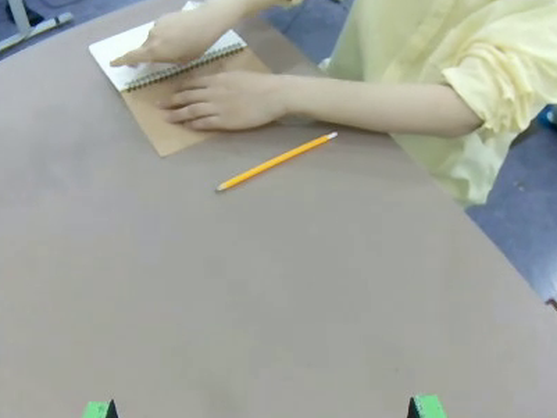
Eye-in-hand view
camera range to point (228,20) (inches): 26.2
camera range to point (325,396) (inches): 18.2
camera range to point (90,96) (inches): 26.8
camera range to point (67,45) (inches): 29.6
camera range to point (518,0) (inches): 21.6
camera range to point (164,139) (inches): 25.0
